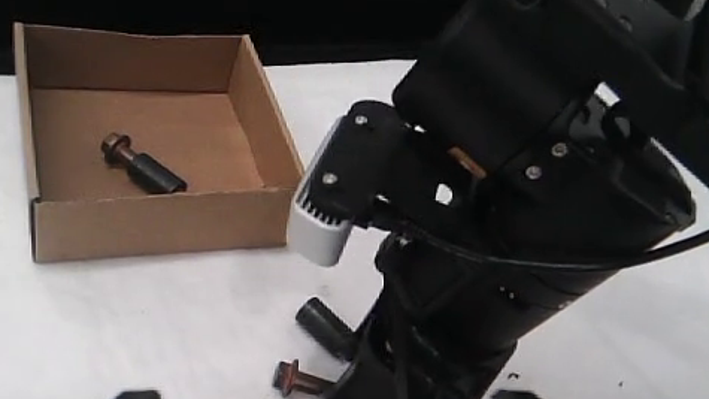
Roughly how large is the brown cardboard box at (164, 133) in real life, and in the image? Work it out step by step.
Physical size ≈ 15.3 cm
Opposite edges: (22, 143), (285, 126)
Size in pixels = √((285 - 22)² + (143 - 126)²) = 264 px
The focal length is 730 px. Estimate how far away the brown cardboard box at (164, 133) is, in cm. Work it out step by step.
Distance from the camera = focal length × physical size / size in pixels = 730 × 15.3 / 264 = 42.3 cm
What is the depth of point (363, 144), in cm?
26.0
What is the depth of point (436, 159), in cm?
26.2
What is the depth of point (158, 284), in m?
0.42
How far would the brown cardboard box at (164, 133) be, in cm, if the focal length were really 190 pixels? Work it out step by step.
Distance from the camera = focal length × physical size / size in pixels = 190 × 15.3 / 264 = 11.0 cm
